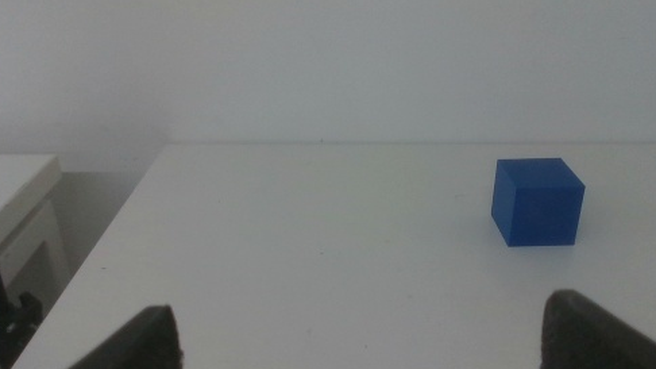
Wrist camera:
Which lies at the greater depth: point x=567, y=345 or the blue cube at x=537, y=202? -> The blue cube at x=537, y=202
